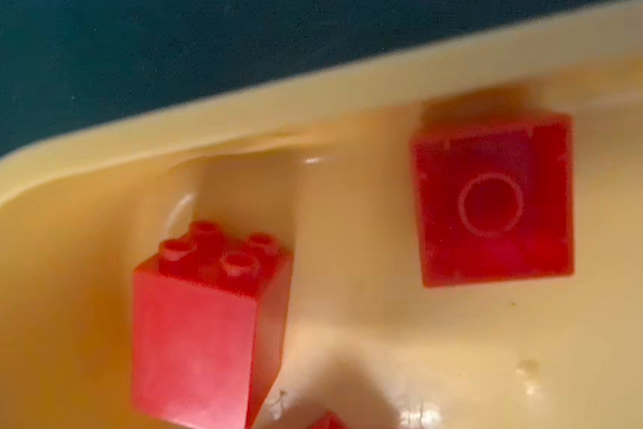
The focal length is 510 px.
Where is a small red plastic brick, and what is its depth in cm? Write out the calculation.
Location: (489, 173)
Edge pixels: (489, 125), (503, 280)
Span in pixels = √((503 − 489)² + (280 − 125)²) = 156 px
Actual span ≈ 3.3 cm
Distance = focal length × actual span ÷ span in pixels = 510 × 3.3 ÷ 156 = 10.8 cm
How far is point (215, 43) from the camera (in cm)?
13.0
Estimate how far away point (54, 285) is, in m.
0.120
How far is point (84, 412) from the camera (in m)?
0.131
